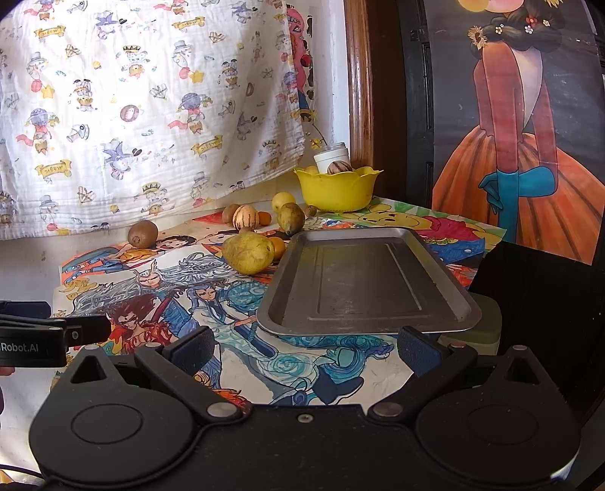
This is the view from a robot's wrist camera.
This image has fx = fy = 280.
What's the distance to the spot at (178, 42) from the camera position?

389 millimetres

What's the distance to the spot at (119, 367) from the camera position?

70 millimetres

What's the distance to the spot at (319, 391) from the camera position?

173 millimetres

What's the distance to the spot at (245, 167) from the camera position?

606 millimetres

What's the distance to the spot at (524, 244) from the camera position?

671 millimetres

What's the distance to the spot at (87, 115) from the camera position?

329 millimetres

